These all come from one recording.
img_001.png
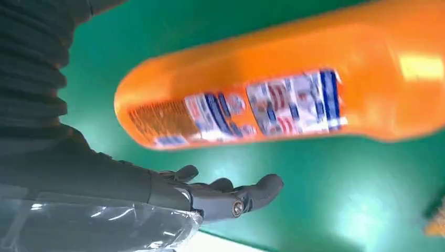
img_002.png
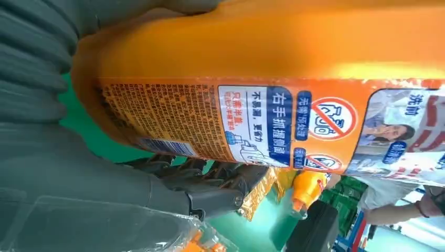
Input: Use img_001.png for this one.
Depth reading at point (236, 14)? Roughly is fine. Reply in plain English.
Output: Looks like 17 centimeters.
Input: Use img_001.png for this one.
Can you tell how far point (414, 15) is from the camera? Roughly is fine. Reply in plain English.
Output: It's roughly 9 centimeters from the lens.
